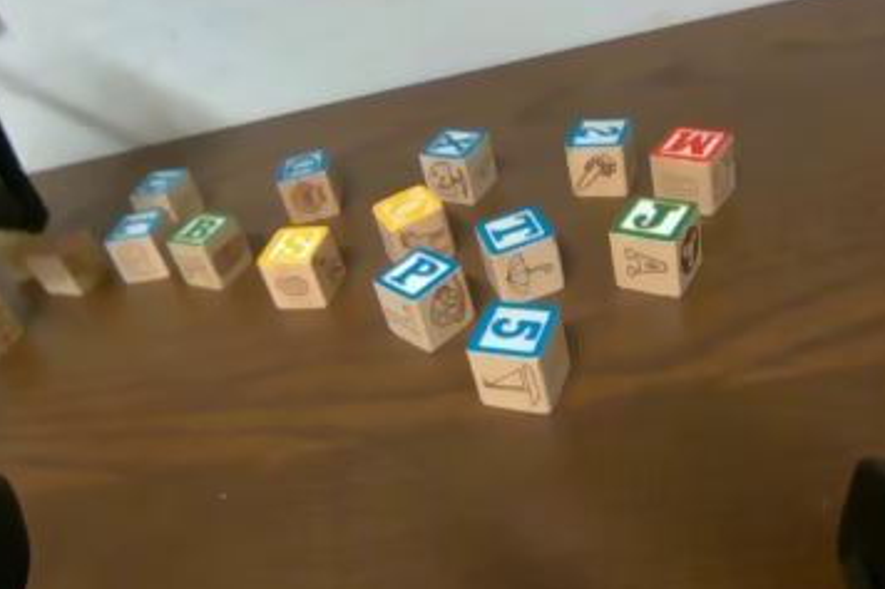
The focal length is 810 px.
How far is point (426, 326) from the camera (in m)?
0.350
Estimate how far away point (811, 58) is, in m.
0.491
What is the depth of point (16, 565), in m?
0.091
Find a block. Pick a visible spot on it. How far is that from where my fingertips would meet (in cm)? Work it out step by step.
Where the fingertips would meet: pixel (415, 547), depth ≈ 9.5 cm
Block: pixel (515, 344), depth ≈ 30.3 cm
Ahead = object depth - fingertip depth = 30.3 - 9.5 = 20.8 cm
Right of the fingertips ≈ 3.7 cm
Down from the fingertips ≈ 0.0 cm
Straight-line distance = sqrt(ahead^2 + right^2 + down^2) = sqrt(20.8^2 + 3.7^2 + 0.0^2) = 21.1 cm
